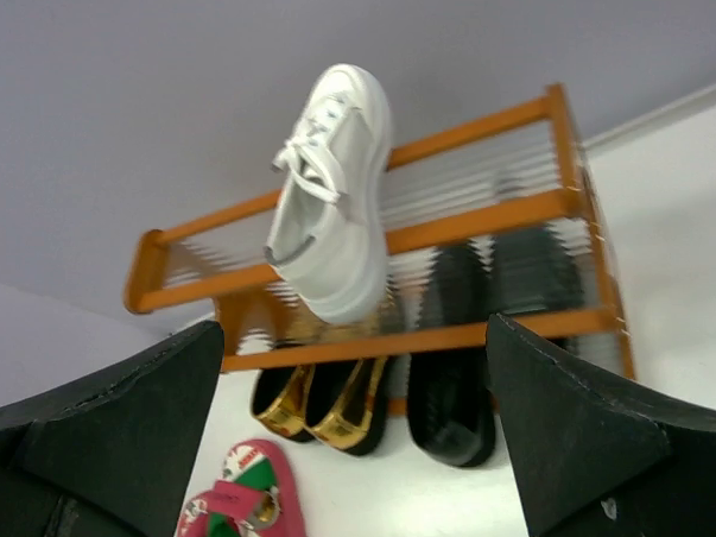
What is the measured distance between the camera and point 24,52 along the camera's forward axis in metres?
0.466

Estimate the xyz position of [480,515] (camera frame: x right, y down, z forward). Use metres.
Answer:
(0.139, 0.279, 0.524)

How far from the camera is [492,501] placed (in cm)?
52.4

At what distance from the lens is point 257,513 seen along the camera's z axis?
2.011 ft

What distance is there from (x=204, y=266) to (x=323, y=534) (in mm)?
386

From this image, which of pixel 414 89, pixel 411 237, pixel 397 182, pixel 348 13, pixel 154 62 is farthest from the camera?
pixel 414 89

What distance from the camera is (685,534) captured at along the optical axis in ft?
0.195

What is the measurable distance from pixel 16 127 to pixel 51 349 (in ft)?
1.442

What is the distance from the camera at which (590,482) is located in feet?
0.260

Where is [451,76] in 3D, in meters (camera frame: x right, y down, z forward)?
(0.105, -0.215, 0.522)

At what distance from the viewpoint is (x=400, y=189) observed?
0.404 metres

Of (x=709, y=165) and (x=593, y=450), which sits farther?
(x=709, y=165)

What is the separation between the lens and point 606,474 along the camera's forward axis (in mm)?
74

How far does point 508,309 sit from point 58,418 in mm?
438

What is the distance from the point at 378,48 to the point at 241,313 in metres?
0.348

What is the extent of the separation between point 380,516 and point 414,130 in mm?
488

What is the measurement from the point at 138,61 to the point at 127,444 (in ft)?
1.614

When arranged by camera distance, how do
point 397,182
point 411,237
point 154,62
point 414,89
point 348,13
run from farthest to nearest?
point 414,89 → point 154,62 → point 348,13 → point 397,182 → point 411,237

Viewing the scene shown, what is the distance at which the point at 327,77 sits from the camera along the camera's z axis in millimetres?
410

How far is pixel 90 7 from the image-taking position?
43.3 cm

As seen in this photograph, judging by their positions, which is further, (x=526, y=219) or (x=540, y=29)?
(x=540, y=29)

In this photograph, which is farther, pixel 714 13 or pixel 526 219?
pixel 714 13

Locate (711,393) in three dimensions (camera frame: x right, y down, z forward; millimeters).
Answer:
(350, 124, 450)
